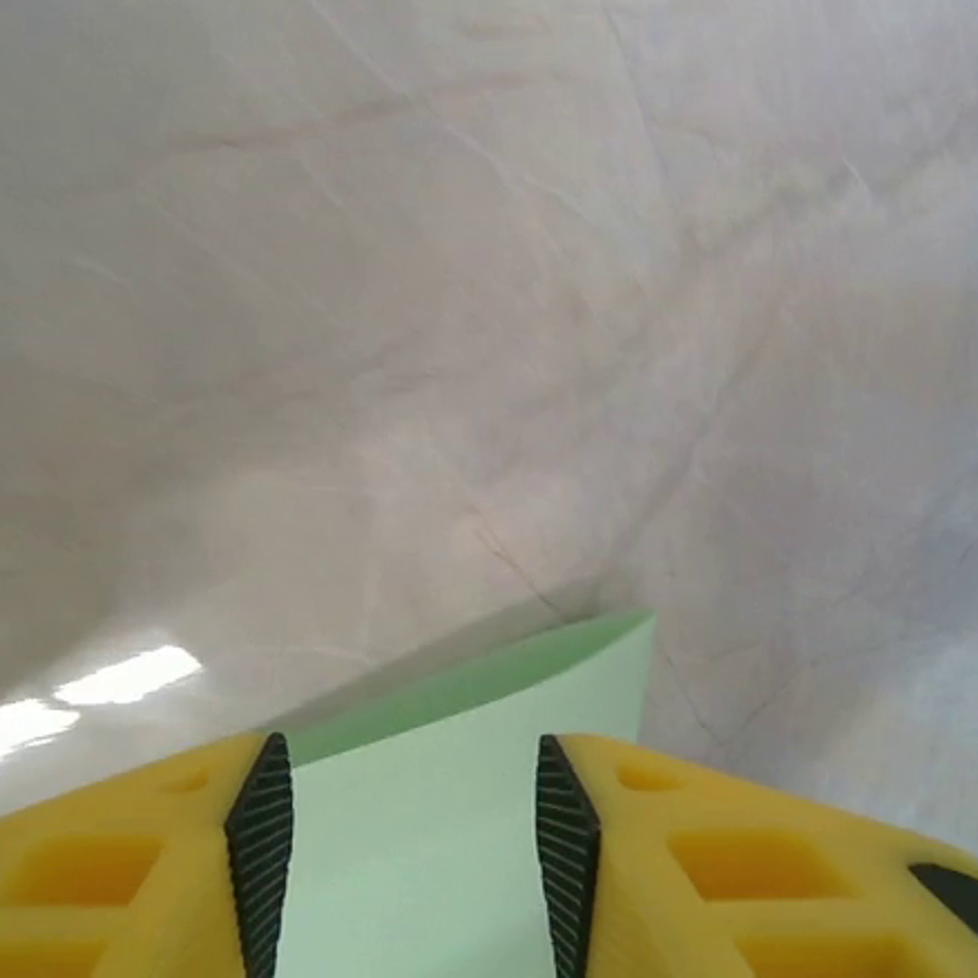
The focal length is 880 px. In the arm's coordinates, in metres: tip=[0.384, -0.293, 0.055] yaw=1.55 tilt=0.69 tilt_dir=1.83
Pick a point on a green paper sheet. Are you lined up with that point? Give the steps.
Green paper sheet: at (414, 878)
Going straight down, the gripper lands at: (254, 653)
Error right in the image ~ 0.027 m
Error up in the image ~ -0.052 m
Image right, in the arm's axes = (cos(yaw), sin(yaw)) = (cos(1.55), sin(1.55)) = (0.021, 1.000)
Image up, in the arm's axes = (-sin(yaw), cos(yaw)) = (-1.000, 0.021)
Move = error right * image right + error up * image up = 0.027 * (0.021, 1.000) + (-0.052) * (-1.000, 0.021) = (0.053, 0.026) m
Target = tip + move = (0.384, -0.293) + (0.053, 0.026) = (0.437, -0.267) m
Distance to move = sqrt(0.053**2 + 0.026**2) = 0.059 m
Lined up (within 0.02 m)? 0.059 >= 0.02, so no
